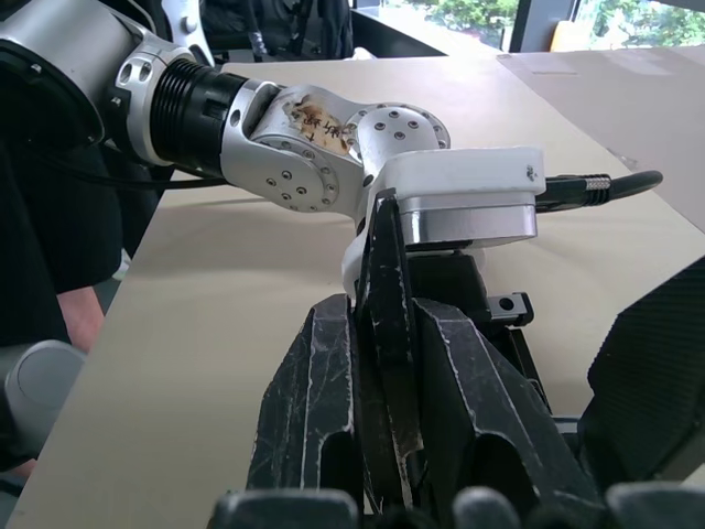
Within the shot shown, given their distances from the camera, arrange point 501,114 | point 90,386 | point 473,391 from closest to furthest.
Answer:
point 473,391 → point 90,386 → point 501,114

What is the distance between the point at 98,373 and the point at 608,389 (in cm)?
21.2

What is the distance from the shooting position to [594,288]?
238 mm

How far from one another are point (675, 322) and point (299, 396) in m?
0.072

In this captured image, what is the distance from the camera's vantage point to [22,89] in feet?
0.650

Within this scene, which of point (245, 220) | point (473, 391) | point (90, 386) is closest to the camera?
point (473, 391)

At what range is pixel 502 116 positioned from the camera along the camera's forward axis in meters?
0.436

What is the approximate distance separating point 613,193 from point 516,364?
2.65 inches

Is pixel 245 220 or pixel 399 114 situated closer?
pixel 399 114

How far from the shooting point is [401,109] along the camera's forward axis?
209mm

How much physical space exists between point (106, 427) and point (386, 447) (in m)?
0.156

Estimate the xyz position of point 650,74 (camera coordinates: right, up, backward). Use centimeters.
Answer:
(36.1, 22.6, -52.6)

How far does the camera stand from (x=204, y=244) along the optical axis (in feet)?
0.938

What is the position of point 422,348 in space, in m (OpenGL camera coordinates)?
(0.013, -0.017, -0.082)

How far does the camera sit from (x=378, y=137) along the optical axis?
0.654ft

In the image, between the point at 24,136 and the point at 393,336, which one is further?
the point at 24,136

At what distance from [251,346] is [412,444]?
150 millimetres

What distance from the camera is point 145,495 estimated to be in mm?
162

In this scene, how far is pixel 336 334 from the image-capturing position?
0.244 ft

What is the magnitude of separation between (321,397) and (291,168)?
16.1 cm

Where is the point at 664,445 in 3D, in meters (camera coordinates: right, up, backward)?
(0.061, -0.037, -0.085)

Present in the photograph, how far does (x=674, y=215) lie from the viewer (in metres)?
0.291

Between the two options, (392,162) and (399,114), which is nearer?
(392,162)
